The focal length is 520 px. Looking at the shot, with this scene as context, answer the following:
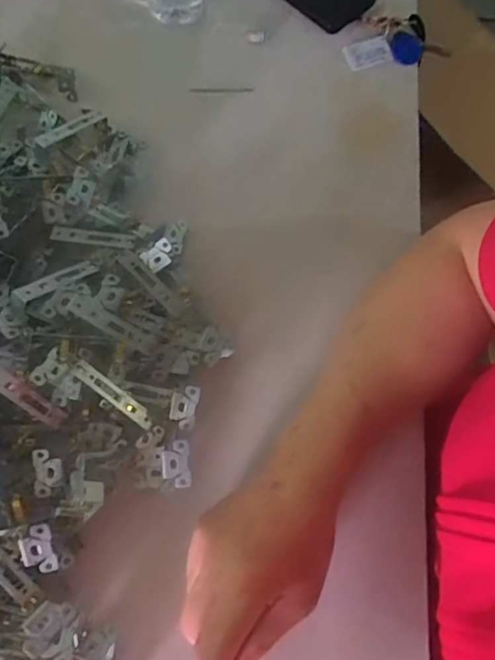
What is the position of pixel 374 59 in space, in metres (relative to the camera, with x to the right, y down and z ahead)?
(0.138, -0.291, 0.550)

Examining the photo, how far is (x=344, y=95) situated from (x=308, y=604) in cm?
45.7

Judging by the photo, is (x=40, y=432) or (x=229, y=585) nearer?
(x=229, y=585)

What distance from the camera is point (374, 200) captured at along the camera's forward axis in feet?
1.641

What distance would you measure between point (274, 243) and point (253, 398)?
18.4 cm

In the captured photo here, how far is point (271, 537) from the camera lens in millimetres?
323

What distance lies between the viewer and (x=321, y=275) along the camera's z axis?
57.6 cm

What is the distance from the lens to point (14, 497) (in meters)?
0.357

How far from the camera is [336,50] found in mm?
550

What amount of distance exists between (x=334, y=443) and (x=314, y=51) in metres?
0.429

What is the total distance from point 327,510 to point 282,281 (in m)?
0.293

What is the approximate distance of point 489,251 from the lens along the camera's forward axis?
34.8cm

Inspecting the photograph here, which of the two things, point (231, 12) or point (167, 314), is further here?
point (231, 12)

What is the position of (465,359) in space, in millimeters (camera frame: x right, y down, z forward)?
(170, 23, 401)

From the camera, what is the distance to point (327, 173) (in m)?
0.500

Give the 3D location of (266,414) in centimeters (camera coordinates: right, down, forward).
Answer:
(1.6, 6.9, 43.2)

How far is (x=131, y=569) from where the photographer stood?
0.390m

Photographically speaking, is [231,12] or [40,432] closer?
[40,432]

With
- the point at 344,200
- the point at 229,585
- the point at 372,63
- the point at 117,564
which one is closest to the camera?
the point at 229,585

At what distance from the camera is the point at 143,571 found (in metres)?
0.393

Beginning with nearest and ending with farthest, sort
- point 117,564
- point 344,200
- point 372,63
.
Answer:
point 117,564
point 344,200
point 372,63

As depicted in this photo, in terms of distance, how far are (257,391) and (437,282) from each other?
166 mm

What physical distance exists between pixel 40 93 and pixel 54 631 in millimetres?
471
